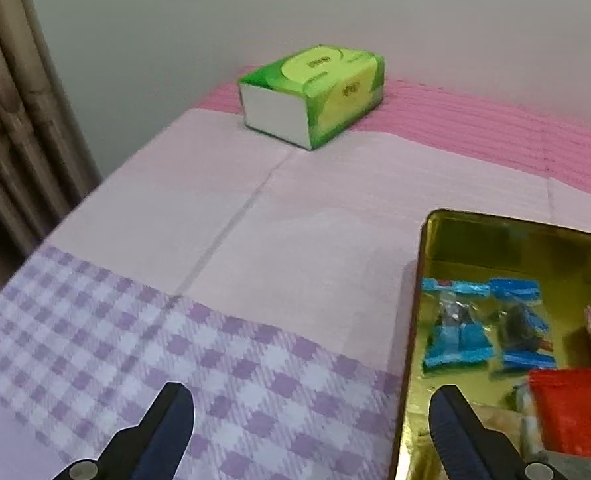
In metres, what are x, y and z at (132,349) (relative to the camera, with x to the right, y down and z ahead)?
(-0.109, 0.070, 0.249)

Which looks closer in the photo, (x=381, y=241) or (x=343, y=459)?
(x=343, y=459)

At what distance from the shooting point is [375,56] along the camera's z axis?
0.413 meters

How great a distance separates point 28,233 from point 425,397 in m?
0.946

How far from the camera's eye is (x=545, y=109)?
425 millimetres

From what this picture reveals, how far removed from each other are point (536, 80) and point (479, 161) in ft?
0.563

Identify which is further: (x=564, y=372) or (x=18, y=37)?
(x=18, y=37)

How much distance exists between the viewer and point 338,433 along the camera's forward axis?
0.651 ft

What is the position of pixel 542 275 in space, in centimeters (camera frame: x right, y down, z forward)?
(17.9, 2.2, 25.7)

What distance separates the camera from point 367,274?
276 millimetres

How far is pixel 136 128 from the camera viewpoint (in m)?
0.797

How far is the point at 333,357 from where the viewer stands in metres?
0.231

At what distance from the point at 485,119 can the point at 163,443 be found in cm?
46.1

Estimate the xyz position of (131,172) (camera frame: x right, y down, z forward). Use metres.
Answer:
(-0.172, -0.073, 0.401)

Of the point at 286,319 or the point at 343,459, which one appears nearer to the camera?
the point at 343,459

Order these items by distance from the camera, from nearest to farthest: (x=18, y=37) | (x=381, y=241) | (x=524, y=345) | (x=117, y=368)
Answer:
(x=524, y=345) < (x=117, y=368) < (x=381, y=241) < (x=18, y=37)

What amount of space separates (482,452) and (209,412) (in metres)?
0.172

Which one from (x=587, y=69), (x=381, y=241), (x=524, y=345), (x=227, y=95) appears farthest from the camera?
(x=227, y=95)

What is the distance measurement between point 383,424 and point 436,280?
93 mm

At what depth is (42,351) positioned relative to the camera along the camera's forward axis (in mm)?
251

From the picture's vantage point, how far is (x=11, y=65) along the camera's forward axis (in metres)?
0.679

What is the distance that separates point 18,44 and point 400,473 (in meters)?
0.980

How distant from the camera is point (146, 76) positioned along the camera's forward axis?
68.6 centimetres
